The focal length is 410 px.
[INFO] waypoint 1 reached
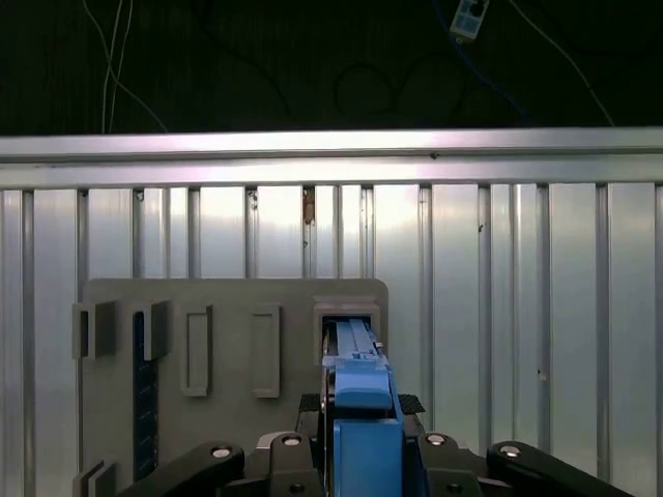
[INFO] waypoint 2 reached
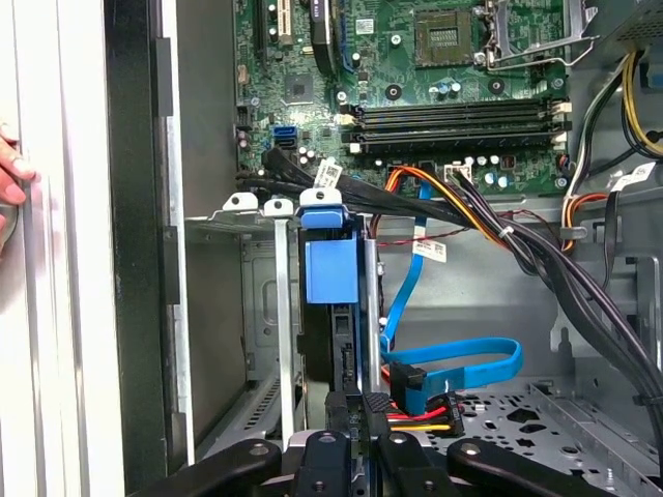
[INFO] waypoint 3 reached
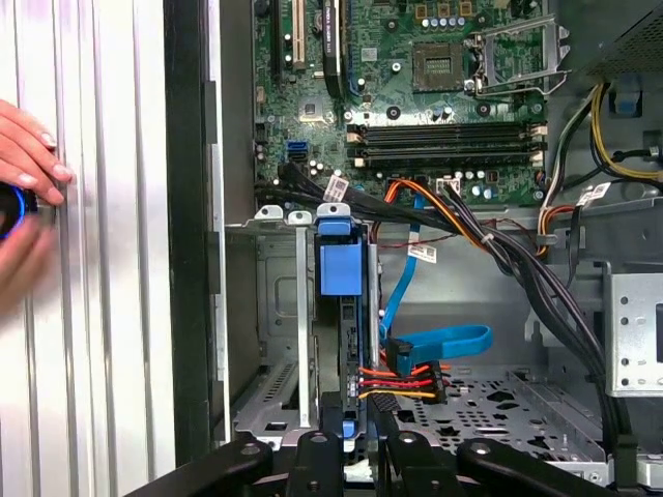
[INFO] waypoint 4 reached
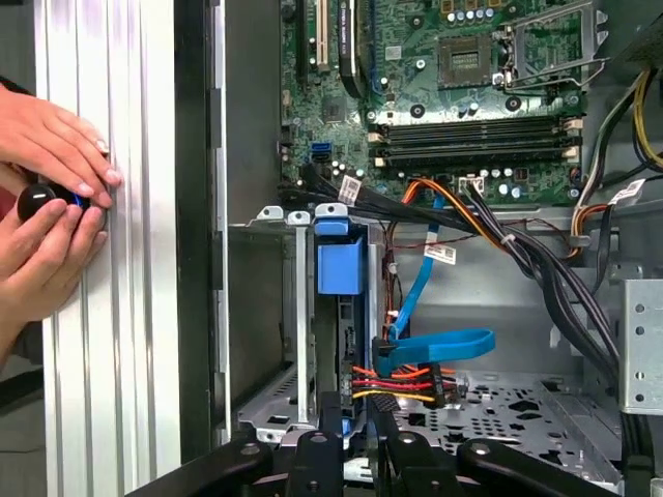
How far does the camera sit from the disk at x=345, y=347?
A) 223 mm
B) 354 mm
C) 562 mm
A) 223 mm
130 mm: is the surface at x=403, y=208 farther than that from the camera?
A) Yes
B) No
A) Yes
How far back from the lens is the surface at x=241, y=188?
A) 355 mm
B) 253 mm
B) 253 mm
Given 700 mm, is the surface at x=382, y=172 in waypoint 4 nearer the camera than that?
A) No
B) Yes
B) Yes
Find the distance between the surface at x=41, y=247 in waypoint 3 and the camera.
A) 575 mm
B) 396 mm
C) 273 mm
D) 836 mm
B) 396 mm
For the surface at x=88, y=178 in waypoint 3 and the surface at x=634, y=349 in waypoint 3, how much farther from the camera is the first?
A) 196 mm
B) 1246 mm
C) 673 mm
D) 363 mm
A) 196 mm
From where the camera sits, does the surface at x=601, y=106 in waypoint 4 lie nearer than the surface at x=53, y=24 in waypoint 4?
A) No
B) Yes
B) Yes
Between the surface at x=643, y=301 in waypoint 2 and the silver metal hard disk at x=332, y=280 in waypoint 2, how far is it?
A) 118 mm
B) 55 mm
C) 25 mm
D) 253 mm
D) 253 mm
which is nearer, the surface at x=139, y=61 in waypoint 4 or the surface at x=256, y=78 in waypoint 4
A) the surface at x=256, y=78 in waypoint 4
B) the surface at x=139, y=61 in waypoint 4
A) the surface at x=256, y=78 in waypoint 4
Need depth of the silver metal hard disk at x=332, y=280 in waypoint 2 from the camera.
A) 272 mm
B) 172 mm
B) 172 mm
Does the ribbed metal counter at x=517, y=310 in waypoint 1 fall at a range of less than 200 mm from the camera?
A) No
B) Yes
A) No
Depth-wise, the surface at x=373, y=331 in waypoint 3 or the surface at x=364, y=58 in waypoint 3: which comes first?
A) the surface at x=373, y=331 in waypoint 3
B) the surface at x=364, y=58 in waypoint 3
A) the surface at x=373, y=331 in waypoint 3
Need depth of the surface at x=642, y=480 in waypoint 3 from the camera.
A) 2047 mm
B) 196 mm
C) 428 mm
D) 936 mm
B) 196 mm
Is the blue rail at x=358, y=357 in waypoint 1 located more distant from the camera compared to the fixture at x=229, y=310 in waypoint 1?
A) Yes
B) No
B) No
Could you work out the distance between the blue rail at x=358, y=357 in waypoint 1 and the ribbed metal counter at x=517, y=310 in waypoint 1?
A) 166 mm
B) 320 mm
A) 166 mm
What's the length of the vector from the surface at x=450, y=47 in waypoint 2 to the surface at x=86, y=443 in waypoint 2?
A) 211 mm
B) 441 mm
B) 441 mm
